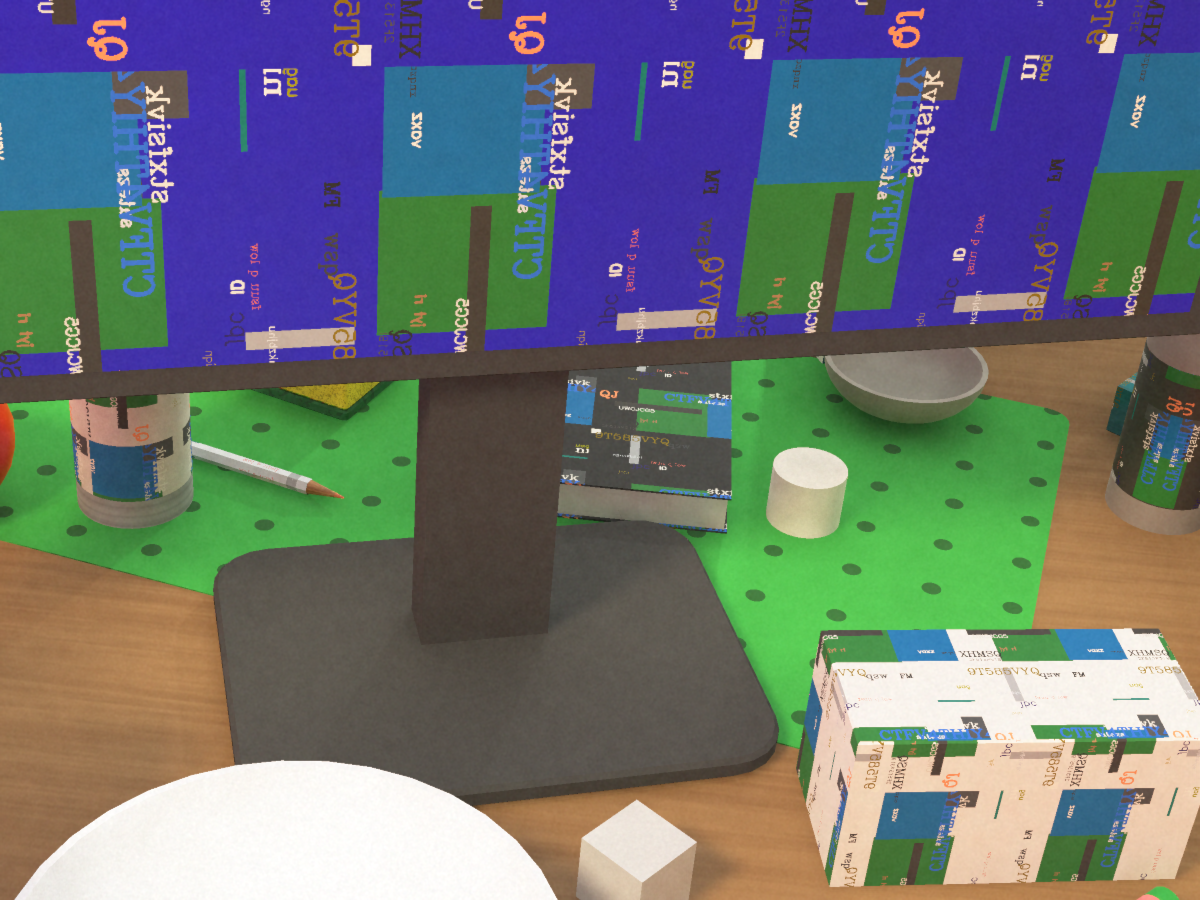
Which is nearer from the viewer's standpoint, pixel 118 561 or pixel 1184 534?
pixel 118 561

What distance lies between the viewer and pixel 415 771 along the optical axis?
73.8cm

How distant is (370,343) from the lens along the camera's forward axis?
0.706 m

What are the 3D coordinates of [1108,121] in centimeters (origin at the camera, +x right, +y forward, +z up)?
(19.6, 73.2, 12.7)

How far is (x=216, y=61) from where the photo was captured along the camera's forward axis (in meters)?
0.633

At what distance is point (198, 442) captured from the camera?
3.077 ft

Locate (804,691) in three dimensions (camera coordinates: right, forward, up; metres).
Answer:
(0.088, 0.813, -0.103)

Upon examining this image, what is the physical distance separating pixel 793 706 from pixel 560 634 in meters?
0.104

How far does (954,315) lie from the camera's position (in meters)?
0.764

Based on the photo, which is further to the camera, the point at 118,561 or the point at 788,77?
the point at 118,561

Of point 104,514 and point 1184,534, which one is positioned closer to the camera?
point 104,514

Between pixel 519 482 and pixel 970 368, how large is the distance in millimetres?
349

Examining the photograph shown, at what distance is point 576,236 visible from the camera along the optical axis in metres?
0.702

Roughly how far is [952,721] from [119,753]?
32.4 centimetres

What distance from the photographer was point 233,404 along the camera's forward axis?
3.181 feet

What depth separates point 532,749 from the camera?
75.4 centimetres

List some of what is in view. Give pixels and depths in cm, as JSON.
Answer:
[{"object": "monitor", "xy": [543, 259], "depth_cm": 70.4}, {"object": "cylinder", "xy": [806, 492], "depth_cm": 89.6}]

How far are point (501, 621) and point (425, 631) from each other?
0.107 feet
